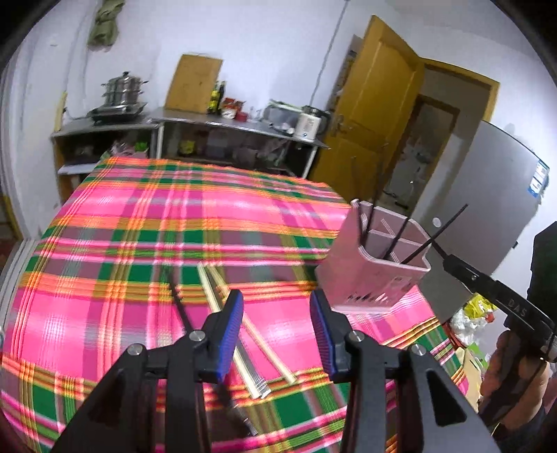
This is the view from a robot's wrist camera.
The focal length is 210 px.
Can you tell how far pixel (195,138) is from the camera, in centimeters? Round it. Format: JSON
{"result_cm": 132}
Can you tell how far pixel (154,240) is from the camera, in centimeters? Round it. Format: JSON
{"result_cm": 30}
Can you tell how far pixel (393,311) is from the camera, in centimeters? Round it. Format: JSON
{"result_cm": 33}
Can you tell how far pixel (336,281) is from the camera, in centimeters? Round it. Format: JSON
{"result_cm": 30}
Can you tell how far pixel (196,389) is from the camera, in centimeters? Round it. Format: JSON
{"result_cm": 5}
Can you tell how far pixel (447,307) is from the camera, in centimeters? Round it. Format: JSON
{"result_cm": 83}
